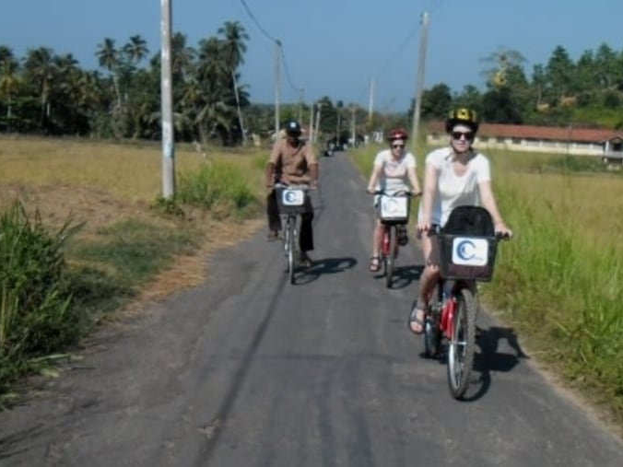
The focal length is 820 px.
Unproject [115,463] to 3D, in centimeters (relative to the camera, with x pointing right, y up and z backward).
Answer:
(-100, -118, -422)

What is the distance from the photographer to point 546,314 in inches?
299

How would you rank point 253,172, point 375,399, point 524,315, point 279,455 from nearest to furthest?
point 279,455 < point 375,399 < point 524,315 < point 253,172

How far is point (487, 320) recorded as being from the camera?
322 inches

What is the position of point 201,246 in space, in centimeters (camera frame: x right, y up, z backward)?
(-166, -19, -1246)

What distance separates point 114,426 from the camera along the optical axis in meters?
4.77

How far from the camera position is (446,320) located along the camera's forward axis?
5975mm

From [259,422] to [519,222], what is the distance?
6713 mm

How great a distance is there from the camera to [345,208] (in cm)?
2096

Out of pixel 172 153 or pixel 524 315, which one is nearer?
pixel 524 315

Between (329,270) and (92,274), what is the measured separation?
340 centimetres

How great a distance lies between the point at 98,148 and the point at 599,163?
54269mm

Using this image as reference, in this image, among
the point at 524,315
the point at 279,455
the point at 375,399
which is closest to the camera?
the point at 279,455

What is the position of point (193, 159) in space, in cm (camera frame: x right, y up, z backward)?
(-609, 379, -4247)

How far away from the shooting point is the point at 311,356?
642cm

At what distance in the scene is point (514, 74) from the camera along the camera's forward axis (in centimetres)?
3435

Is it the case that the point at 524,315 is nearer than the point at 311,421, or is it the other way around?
the point at 311,421

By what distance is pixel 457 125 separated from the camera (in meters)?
5.88

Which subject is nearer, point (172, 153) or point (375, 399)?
point (375, 399)

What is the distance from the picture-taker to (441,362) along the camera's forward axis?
6.42 meters

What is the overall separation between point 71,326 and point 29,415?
1.80m

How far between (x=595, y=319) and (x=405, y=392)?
1786 mm

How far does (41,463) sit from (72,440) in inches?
12.9
